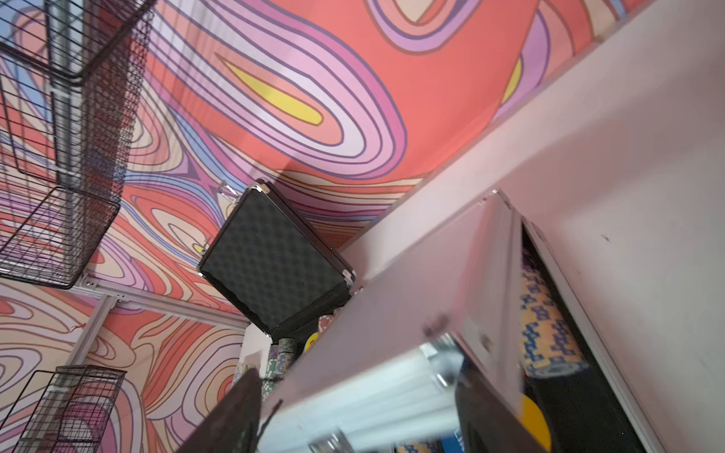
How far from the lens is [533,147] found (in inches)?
12.97

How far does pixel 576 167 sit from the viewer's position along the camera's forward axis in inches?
11.12

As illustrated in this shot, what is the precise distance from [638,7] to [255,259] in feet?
1.958

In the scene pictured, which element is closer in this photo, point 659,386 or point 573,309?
point 659,386

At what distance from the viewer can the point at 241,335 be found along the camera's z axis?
3.111 ft

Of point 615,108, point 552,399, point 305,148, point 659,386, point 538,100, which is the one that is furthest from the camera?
point 305,148

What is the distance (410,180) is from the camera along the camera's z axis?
0.490 meters

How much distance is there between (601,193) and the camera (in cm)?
25.7

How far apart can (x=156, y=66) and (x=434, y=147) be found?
39.5 cm

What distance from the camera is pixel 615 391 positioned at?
203 millimetres

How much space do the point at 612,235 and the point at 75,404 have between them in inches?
39.99

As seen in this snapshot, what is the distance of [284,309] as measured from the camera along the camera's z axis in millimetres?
557

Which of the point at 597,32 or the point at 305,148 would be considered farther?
the point at 305,148

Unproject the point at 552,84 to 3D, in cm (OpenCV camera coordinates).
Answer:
(22.9, -16.0, 34.2)

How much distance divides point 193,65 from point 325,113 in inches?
6.90

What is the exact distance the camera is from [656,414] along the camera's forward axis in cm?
18.6

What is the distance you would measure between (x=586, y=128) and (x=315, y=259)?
0.373 m

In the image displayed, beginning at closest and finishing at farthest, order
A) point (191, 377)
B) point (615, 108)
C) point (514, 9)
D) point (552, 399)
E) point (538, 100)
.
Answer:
1. point (552, 399)
2. point (615, 108)
3. point (514, 9)
4. point (538, 100)
5. point (191, 377)

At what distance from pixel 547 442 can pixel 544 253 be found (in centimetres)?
14.4

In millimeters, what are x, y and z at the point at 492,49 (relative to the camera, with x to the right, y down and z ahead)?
(156, -198, 339)

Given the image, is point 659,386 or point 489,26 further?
point 489,26

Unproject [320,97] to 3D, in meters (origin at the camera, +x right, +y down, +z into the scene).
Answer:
(-0.058, -0.166, 0.388)

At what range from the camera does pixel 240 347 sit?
0.935 meters
